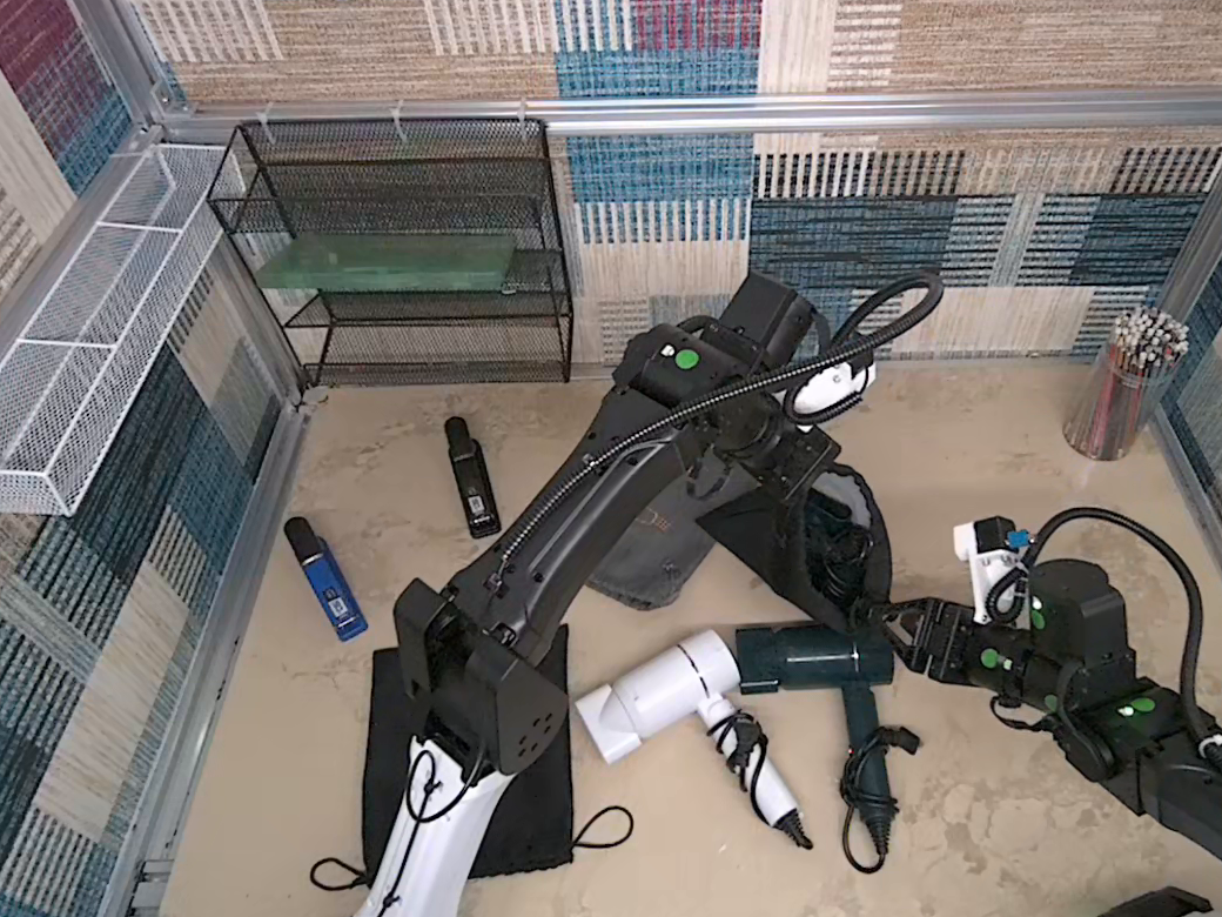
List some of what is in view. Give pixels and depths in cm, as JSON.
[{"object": "grey hair dryer bag", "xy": [648, 562], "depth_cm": 102.8}, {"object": "green tray on shelf", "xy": [328, 263], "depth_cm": 100.6}, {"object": "white wire mesh basket", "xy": [35, 430], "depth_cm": 72.0}, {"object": "striped pencil cup", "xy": [1107, 420], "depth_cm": 108.0}, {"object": "black wire mesh shelf", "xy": [383, 250], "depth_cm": 108.9}, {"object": "white hair dryer", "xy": [657, 685], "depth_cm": 88.9}]
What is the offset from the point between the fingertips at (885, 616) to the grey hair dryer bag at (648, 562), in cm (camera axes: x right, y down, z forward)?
-23.3, -2.9, 18.4
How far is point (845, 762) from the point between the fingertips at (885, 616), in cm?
15.0
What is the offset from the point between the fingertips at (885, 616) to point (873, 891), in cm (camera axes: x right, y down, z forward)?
-1.7, 24.6, -3.0
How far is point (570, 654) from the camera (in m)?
0.960
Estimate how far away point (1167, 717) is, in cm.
61.8
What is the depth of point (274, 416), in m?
1.246
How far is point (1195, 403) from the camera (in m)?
1.167
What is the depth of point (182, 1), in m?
0.868
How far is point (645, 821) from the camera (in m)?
0.856
